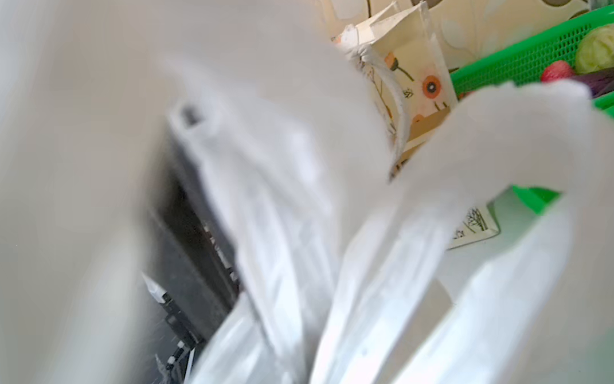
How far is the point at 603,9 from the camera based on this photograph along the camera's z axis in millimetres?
634

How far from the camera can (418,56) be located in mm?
453

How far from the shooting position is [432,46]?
44.8cm

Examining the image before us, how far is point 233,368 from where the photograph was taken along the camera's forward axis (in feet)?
0.217

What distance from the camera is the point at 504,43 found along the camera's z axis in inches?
27.42

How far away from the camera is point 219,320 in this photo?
0.073 metres

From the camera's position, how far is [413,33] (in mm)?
440

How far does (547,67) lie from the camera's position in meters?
0.661

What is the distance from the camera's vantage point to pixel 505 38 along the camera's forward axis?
2.271 feet
